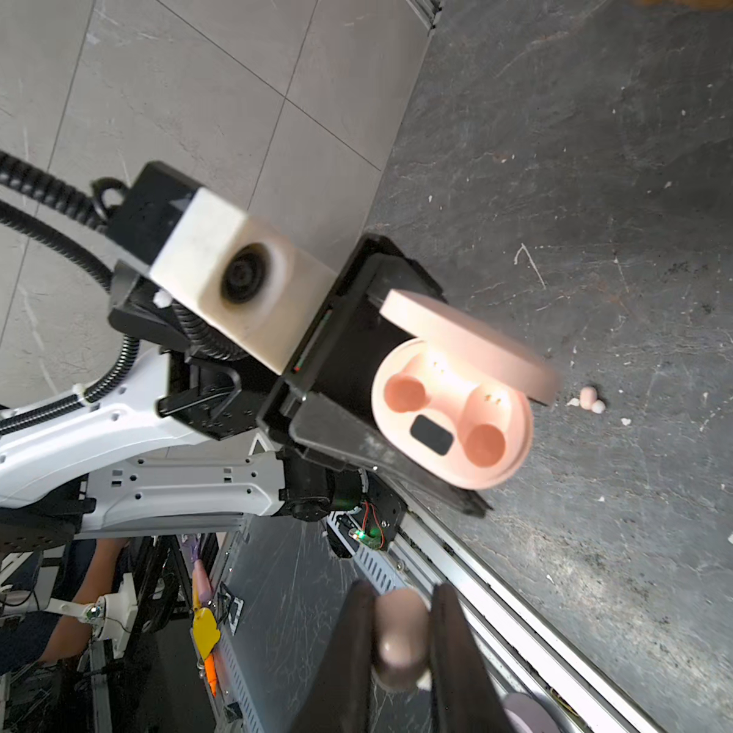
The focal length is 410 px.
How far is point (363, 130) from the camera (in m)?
0.782
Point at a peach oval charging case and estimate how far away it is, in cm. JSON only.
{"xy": [457, 383], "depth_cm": 14.2}
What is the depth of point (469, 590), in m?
0.464
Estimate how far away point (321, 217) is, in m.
0.787
